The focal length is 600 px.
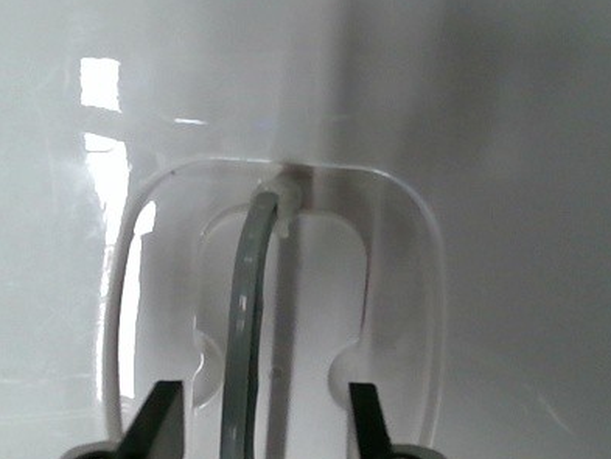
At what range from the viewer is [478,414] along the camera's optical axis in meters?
0.239

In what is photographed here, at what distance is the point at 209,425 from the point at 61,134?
11.5cm

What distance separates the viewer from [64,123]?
21.3 cm

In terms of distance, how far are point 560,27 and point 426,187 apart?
0.074 meters

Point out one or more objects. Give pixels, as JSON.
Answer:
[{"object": "clear handle", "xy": [254, 322]}]

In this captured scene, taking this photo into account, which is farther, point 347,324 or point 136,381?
point 136,381

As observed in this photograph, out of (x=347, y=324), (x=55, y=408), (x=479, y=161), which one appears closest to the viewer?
(x=347, y=324)

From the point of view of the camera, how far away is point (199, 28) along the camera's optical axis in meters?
0.205

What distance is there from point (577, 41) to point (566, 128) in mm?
31

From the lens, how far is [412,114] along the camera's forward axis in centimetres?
21.3

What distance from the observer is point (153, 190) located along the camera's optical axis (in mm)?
214

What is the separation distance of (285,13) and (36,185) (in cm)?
10.9

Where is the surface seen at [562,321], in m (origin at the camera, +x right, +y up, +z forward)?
(0.099, -0.035, 0.234)

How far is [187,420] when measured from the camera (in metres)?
0.213

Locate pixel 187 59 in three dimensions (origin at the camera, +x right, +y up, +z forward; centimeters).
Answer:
(-4.1, 5.9, 20.8)

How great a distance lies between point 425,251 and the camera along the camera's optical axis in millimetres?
224

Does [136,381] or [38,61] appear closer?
[38,61]

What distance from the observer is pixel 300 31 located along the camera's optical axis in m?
0.205
